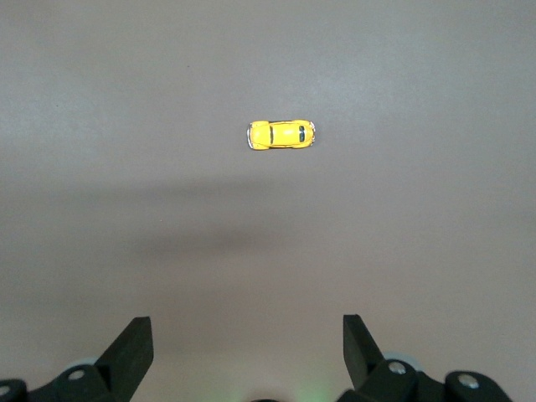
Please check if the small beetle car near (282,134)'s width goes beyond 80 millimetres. no
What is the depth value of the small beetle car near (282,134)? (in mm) 517 millimetres
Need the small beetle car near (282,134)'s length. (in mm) 110 millimetres
